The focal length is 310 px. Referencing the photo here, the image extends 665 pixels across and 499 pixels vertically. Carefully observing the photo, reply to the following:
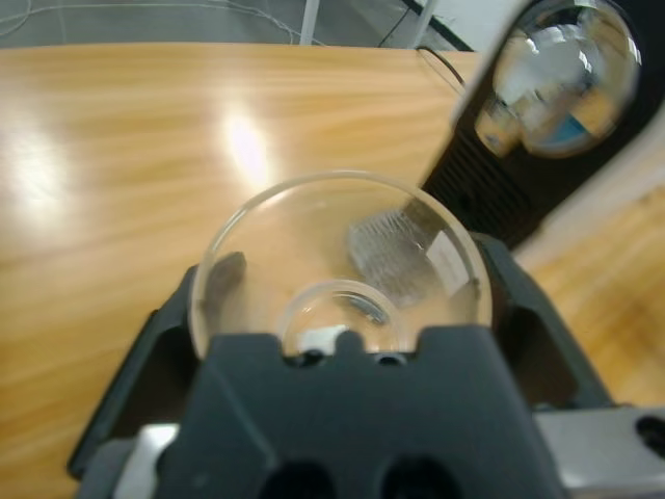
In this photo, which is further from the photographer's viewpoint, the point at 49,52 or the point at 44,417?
the point at 49,52

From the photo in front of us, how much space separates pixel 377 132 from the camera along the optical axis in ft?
1.261

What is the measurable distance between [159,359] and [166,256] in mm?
172

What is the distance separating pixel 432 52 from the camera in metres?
0.555

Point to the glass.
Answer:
(337,271)

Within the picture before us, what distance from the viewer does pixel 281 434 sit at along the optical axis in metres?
0.045

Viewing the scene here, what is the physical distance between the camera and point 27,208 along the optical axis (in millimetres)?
217

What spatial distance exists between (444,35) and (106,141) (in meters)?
2.867

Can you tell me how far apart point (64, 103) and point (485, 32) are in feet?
8.951

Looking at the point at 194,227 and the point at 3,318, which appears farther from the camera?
the point at 194,227

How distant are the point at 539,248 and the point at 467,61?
53.5 centimetres

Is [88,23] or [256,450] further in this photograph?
[88,23]

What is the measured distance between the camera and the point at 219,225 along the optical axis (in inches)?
10.00

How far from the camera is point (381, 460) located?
0.137 feet

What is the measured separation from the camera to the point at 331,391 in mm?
50

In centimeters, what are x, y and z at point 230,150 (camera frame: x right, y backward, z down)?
(-10.7, -30.1, -11.6)

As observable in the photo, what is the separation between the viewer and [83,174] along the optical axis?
0.802 feet

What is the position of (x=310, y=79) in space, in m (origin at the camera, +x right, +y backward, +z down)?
(-0.039, -0.407, -0.251)
